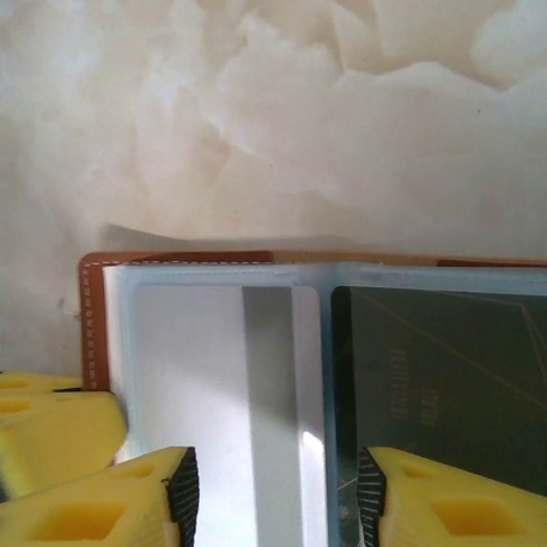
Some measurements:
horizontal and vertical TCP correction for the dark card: Right 1.7 in; up 0.7 in.
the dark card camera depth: 3.5 in.
